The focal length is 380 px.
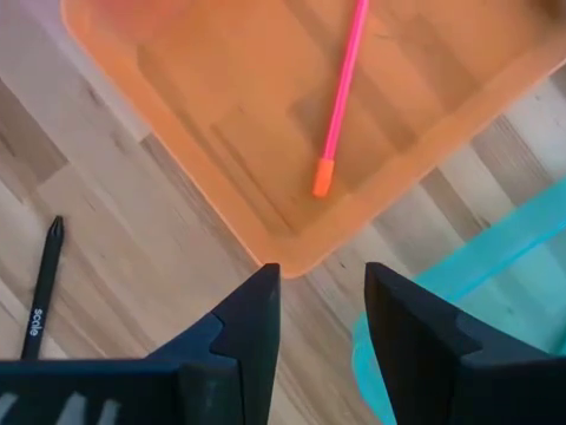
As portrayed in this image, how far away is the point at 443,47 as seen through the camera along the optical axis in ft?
0.851

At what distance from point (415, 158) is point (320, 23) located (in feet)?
0.371

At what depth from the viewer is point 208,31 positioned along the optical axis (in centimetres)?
25.7

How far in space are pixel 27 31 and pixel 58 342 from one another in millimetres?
212

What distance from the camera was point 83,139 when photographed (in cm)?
26.0

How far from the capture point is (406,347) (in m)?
0.077

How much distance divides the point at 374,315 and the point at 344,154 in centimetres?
18.1

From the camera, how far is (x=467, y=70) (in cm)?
26.0

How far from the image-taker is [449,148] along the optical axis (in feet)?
0.825

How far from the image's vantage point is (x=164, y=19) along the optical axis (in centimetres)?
25.7

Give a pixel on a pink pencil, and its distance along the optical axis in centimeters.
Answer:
(340,97), 25.5 centimeters

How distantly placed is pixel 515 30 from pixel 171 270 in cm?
29.0

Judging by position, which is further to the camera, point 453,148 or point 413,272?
point 413,272

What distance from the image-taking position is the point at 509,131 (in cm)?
26.4

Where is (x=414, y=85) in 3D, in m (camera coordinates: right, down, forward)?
(0.091, -0.087, 0.261)

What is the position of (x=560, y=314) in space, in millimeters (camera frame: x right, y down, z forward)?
(202, 74, 271)
